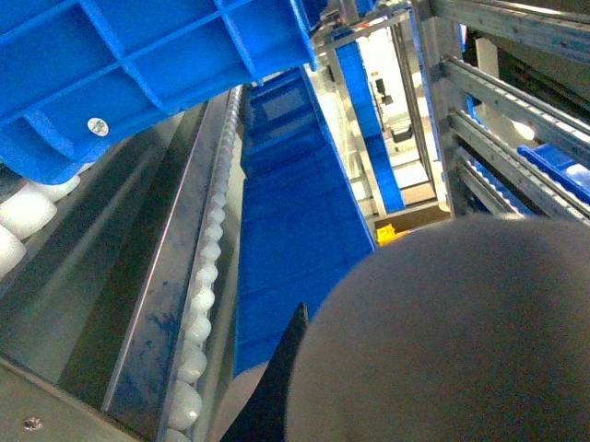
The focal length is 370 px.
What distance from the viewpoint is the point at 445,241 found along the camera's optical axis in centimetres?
7.1

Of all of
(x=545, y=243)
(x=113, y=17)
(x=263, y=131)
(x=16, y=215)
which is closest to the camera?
(x=545, y=243)

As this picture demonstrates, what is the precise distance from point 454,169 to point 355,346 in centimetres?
129.4

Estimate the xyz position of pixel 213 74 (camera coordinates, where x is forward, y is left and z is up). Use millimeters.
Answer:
(181, 44, 76)

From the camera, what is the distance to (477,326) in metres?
0.058

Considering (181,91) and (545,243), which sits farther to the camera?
(181,91)

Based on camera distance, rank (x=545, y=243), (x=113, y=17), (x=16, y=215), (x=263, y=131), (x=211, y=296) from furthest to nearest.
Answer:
1. (x=263, y=131)
2. (x=211, y=296)
3. (x=16, y=215)
4. (x=113, y=17)
5. (x=545, y=243)

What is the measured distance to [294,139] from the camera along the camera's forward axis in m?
0.679

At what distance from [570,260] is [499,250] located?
0.011 metres

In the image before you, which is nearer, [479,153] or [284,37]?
[284,37]

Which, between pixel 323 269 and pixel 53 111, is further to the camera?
pixel 323 269

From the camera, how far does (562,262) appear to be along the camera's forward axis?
0.199 feet

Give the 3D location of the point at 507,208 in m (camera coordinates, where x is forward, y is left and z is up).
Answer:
(1.011, -0.557, 0.058)

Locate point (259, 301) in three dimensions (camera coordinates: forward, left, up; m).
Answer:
(0.405, 0.048, -0.078)

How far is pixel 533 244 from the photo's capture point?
0.210ft

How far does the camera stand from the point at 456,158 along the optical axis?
122.2 cm

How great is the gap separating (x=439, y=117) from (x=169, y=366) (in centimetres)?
104.9

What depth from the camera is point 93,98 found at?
18.0 centimetres

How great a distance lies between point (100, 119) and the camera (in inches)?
7.39

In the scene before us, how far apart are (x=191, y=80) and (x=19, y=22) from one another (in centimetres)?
7.0

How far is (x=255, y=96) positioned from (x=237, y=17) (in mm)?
797

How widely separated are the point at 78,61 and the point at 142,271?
14.0 cm

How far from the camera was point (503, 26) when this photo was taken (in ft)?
2.013
